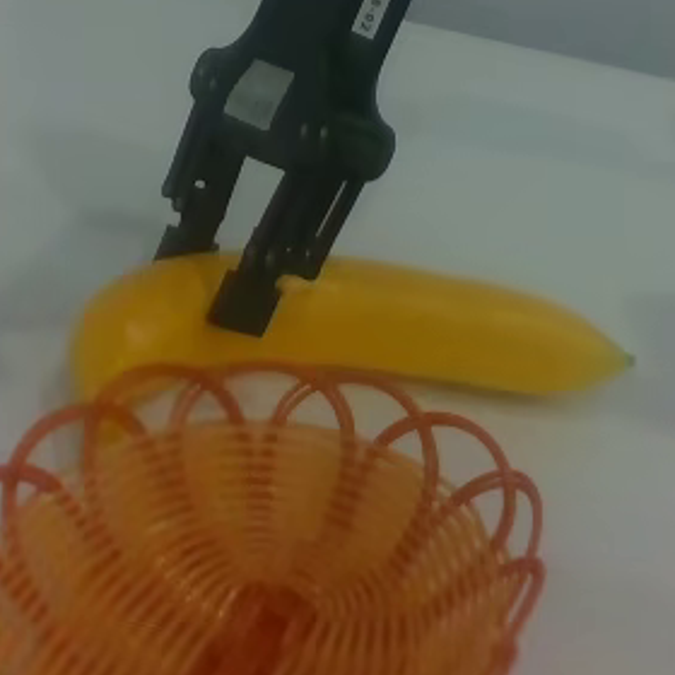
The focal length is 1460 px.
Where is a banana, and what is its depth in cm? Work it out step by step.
Position in the image: (432, 321)
Opposite edges: (75, 325), (591, 323)
Size in the image = √((591 − 75)² + (325 − 323)²) = 516 px
Physical size ≈ 18.8 cm
Distance from the camera = focal length × physical size ÷ size in the image = 1460 × 18.8 ÷ 516 = 53.2 cm
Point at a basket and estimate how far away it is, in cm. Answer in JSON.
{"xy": [215, 608], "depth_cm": 37.8}
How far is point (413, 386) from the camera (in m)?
0.532
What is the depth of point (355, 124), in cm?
48.1
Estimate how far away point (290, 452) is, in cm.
42.2
